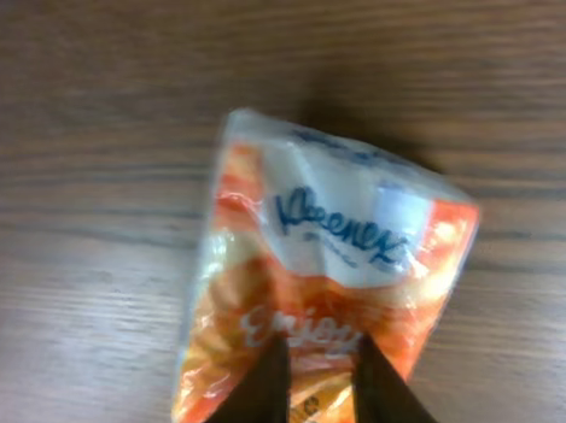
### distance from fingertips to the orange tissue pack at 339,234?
about 3.5 centimetres

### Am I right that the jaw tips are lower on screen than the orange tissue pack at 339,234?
yes

